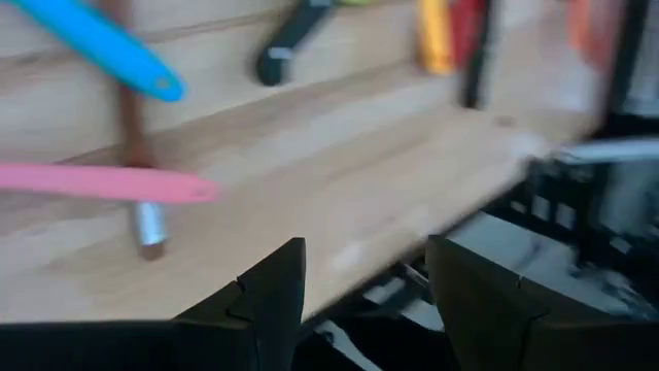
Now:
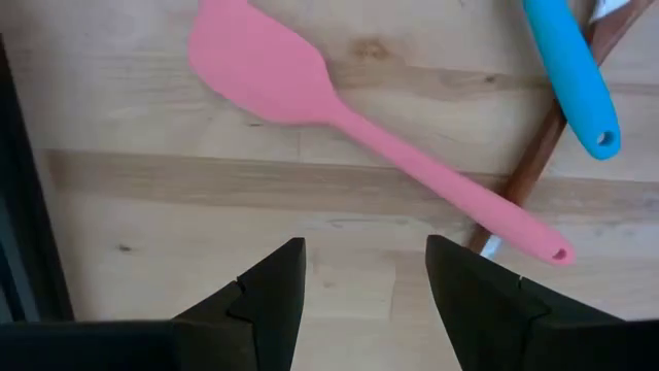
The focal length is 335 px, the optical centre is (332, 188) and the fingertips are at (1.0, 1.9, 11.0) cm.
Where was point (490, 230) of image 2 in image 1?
[134, 200]
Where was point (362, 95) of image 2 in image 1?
out of view
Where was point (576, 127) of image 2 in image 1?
[133, 82]
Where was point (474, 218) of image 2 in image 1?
[114, 197]
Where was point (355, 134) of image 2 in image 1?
out of view
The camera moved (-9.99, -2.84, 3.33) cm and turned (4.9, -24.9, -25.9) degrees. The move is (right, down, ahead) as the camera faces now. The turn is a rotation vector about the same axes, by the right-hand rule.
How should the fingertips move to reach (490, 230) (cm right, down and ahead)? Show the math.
Same point in image 1: (134, 200)
Lens distortion: small
Corrected for the turn = (134, 200) rotated by (-4.9, 24.9, 25.9) degrees = (301, 179)
Parallax in x = 301 - 490 = -189 px
Pixels from centre = 301 - 332 = -31 px
Depth = (focal length * move right - pixels from centre * move ahead) / parallax = (335 * (-9.99) - (-31) * 3.33) / (-189) = (-3346.65 - (-103.23)) / (-189) = -3243.42 / (-189) = 17.2 cm
Right of the camera = (x - centre x) * depth / focal length = (490 - 332) * 17.2 / 335 = 8.1 cm
Down from the camera = (y - centre y) * depth / focal length = (230 - 188) * 17.2 / 335 = 2.2 cm
Offset = (right, down, depth) - fingertips = (8.1, 2.2, 17.2) - (1.0, 1.9, 11.0) = (7.1, 0.3, 6.2) cm
Would the fingertips close on that exact spot? no
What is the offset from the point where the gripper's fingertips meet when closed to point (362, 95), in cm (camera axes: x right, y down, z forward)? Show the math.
Same point in image 1: out of view, so can't triangulate
Estimated depth: about 15.4 cm
Right of the camera = (x - centre x) * depth / focal length = (362 - 332) * 15.4 / 335 = 1.4 cm
Down from the camera = (y - centre y) * depth / focal length = (95 - 188) * 15.4 / 335 = -4.3 cm
Offset = (right, down, depth) - fingertips = (1.4, -4.3, 15.4) - (1.0, 1.9, 11.0) = (0.4, -6.2, 4.4) cm
Would the fingertips close on that exact spot? no
